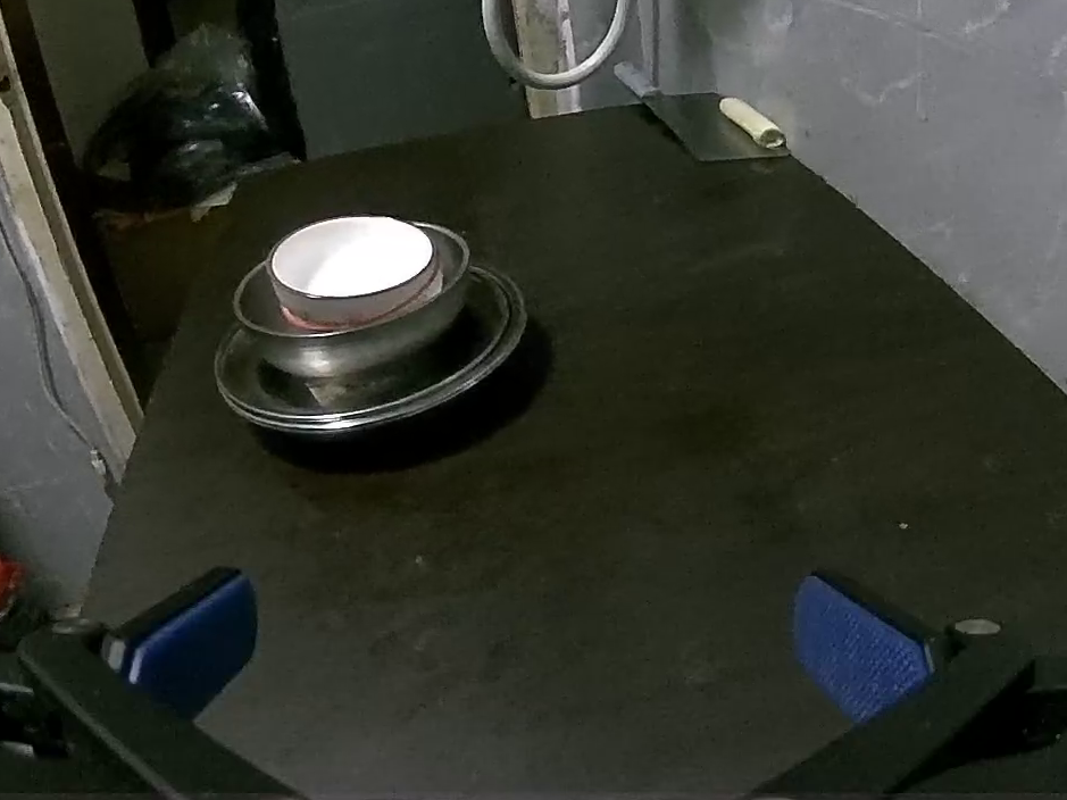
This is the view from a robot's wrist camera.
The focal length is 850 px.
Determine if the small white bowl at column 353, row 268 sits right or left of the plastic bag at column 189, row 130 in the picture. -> right
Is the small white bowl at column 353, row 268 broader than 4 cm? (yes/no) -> yes
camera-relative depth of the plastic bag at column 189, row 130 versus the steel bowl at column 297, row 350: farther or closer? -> farther
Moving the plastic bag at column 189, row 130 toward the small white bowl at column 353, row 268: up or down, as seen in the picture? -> down
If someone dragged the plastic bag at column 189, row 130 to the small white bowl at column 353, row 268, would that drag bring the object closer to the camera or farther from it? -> closer
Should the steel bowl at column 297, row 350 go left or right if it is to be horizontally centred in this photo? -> right
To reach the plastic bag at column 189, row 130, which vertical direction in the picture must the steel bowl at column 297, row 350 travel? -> up
